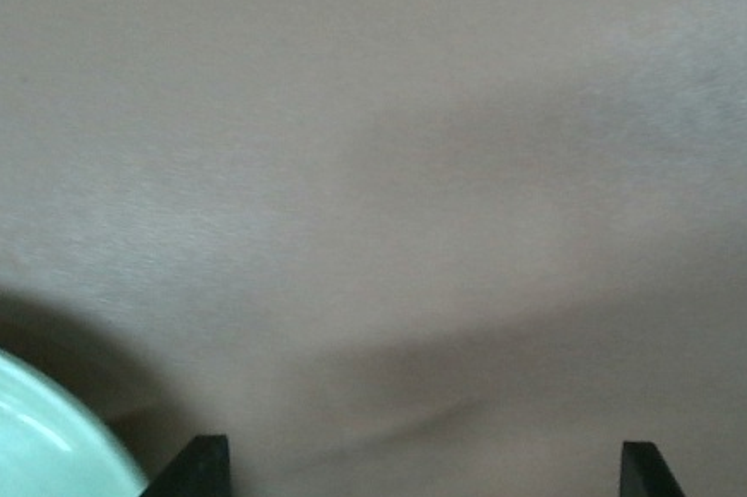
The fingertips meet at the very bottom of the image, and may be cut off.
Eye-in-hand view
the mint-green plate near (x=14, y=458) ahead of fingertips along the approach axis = 3.0 cm
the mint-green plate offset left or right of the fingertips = 12.4 cm left
